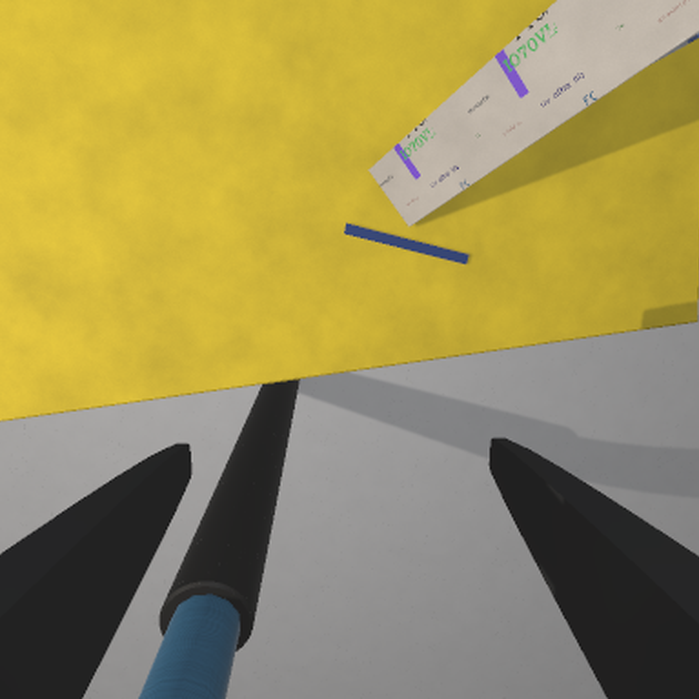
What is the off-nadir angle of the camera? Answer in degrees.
13
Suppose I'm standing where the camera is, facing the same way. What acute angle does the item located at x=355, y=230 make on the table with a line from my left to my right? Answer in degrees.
14
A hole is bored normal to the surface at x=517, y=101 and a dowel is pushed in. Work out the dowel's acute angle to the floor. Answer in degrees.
43
